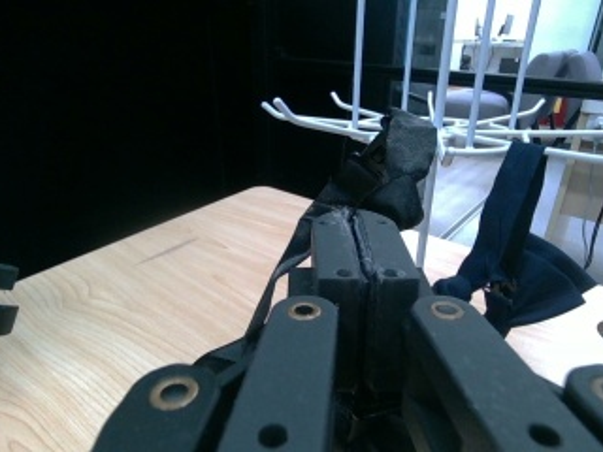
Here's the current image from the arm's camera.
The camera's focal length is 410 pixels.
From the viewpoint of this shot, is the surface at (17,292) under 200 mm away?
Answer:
no
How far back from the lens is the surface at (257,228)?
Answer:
Roughly 22.5 in from the viewpoint.
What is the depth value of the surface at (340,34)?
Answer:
50.7 in, roughly.
